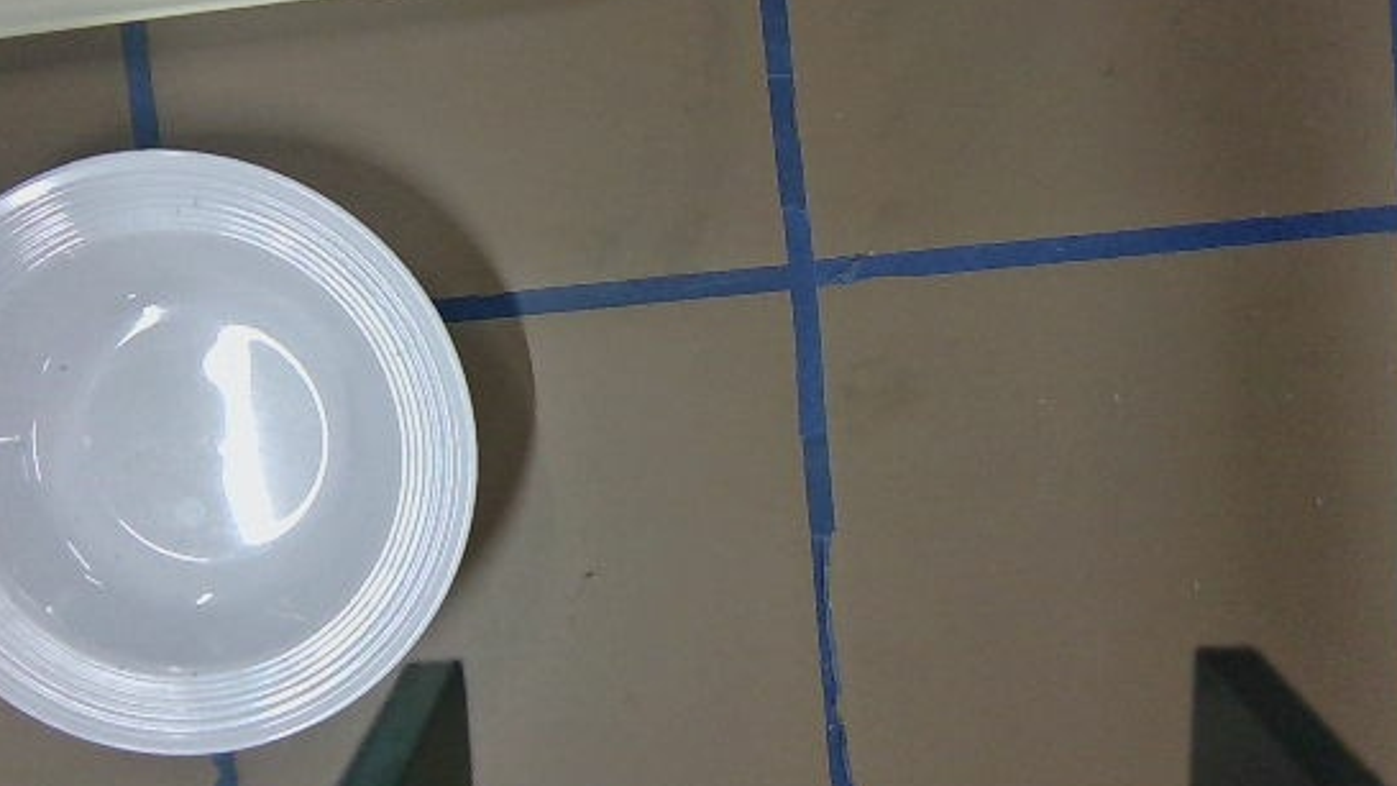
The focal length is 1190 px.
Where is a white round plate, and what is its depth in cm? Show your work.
Location: (180, 449)
Opposite edges: (194, 154), (194, 753)
Size in the image = 753 − 154 = 599 px
Actual size ≈ 22.7 cm
Distance = focal length × actual size / size in the image = 1190 × 22.7 / 599 = 45.1 cm
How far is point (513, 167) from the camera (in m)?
0.460
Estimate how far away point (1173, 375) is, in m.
0.468
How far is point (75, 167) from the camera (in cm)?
42.7
